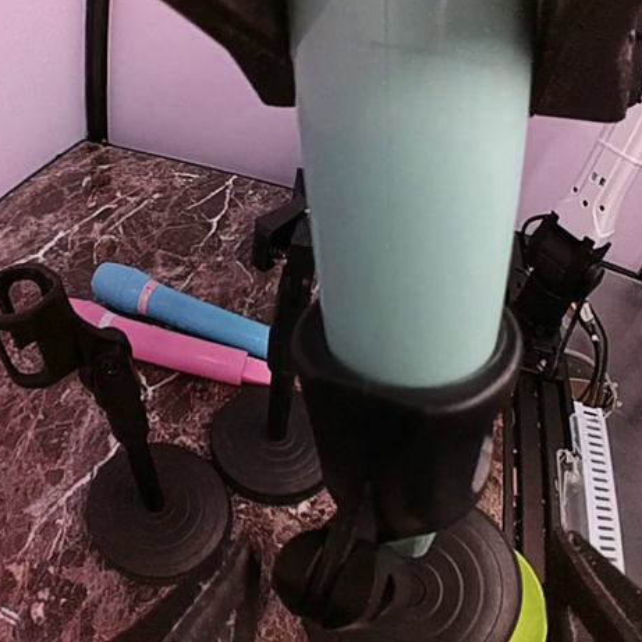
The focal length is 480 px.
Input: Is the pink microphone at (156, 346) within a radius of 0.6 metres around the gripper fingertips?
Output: Yes.
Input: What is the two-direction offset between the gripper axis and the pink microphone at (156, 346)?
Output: Left 0.210 metres, down 0.099 metres.
